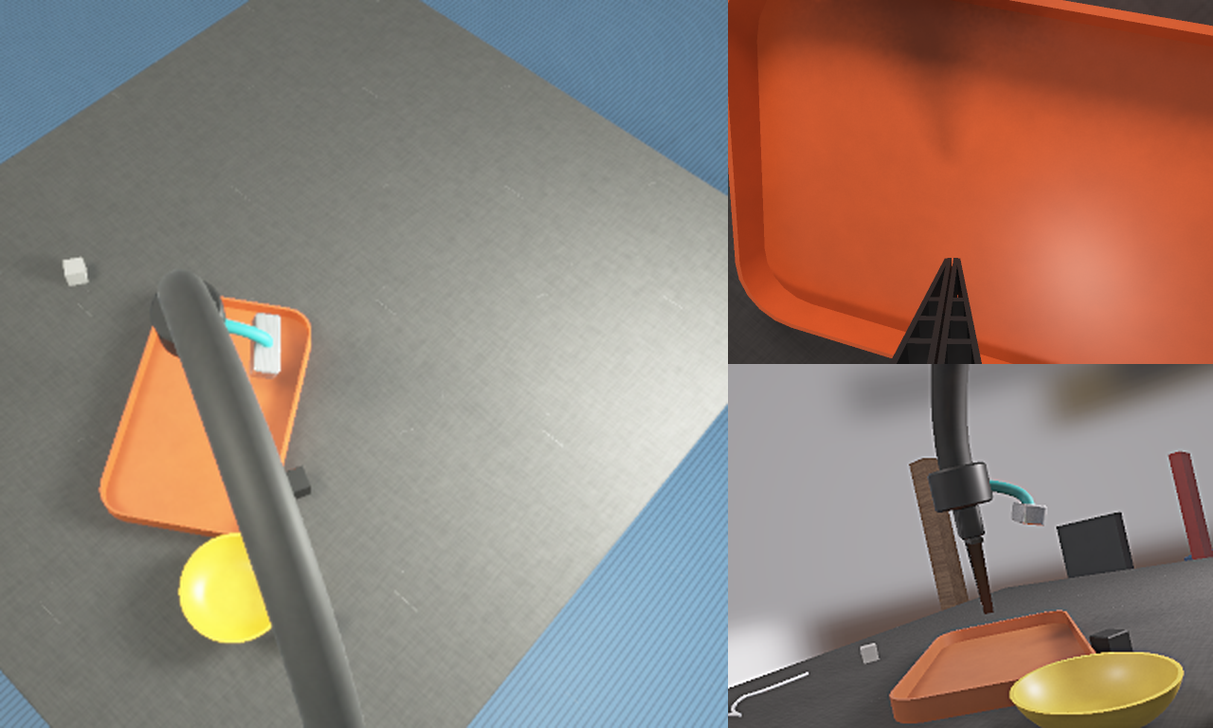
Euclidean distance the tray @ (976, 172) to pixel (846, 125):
7.4 cm.
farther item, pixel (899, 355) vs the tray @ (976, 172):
The tray @ (976, 172).
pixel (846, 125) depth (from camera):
16.4 cm.
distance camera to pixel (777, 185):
18.3 cm.
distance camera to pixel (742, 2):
14.2 cm.
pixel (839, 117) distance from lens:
16.3 cm.
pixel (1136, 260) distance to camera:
15.9 cm.
